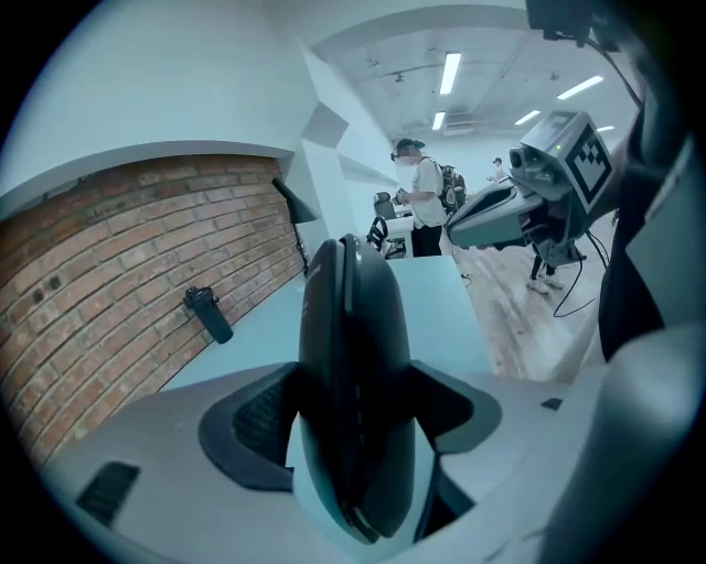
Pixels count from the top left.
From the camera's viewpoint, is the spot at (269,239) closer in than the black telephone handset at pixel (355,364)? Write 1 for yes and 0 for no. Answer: 0
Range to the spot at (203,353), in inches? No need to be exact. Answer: 17in
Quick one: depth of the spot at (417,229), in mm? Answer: 1428mm
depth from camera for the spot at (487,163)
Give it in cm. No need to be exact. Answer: 355cm
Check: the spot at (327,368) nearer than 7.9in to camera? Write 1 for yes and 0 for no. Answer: 1
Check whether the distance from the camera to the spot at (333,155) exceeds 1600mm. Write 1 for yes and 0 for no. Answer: 0
